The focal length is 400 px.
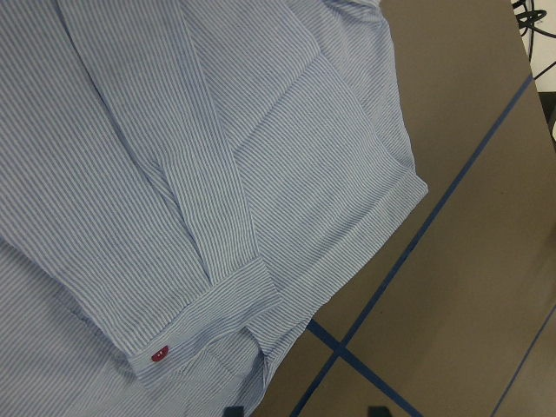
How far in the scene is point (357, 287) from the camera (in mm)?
394

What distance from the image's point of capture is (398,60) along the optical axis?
36.0 cm

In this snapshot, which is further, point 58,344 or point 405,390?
point 405,390

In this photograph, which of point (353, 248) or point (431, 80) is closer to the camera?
point (353, 248)

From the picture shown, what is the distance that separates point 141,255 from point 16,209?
74 millimetres

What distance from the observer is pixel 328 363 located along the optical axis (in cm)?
39.3

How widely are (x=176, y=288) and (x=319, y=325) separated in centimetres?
15.6

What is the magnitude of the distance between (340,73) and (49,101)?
21.1 cm

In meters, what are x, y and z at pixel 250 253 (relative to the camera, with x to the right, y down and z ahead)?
(-0.021, 0.032, 0.306)

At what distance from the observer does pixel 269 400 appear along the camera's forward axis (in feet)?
1.179

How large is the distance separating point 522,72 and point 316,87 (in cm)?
31.7

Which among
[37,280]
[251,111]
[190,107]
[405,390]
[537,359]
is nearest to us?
[37,280]

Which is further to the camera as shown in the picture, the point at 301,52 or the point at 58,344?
the point at 301,52

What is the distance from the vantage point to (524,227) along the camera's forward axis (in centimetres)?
55.9

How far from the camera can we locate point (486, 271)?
0.524 meters

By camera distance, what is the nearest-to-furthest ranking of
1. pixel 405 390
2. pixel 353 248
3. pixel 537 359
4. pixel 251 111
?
pixel 251 111 → pixel 353 248 → pixel 405 390 → pixel 537 359

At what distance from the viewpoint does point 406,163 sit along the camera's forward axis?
390 millimetres

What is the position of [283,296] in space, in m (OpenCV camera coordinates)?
(0.004, 0.069, 0.324)

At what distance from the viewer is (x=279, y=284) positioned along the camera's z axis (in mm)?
321

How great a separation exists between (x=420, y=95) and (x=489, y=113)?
0.407 feet

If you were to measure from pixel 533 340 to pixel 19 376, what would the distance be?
0.724m

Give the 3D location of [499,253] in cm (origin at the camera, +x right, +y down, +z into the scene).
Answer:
(29.2, 5.6, 53.4)

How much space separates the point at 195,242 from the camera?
27.6 centimetres
